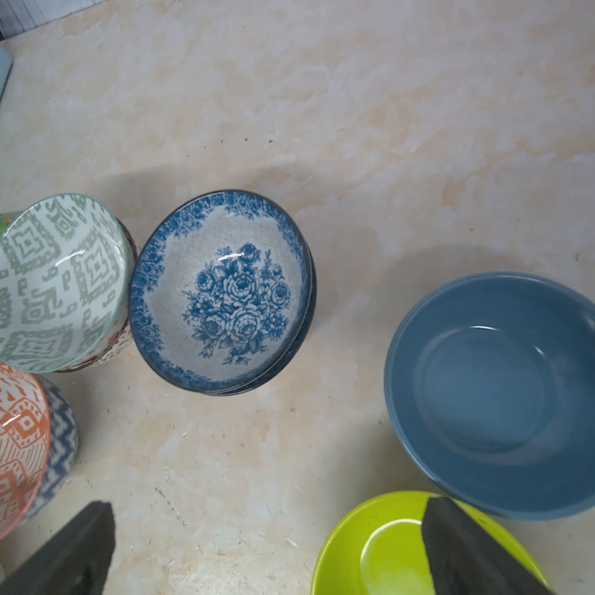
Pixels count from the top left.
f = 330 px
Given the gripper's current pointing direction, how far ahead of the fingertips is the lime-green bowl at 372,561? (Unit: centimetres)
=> 5.4
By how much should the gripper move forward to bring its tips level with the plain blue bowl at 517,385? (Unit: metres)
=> 0.098
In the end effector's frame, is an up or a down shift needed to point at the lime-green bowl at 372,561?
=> down
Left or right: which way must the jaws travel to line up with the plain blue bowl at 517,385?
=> right
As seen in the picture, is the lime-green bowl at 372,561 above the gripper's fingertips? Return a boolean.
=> False
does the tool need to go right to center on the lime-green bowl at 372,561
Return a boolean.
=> True
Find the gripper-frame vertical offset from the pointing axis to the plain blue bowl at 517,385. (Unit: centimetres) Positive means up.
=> -3.8
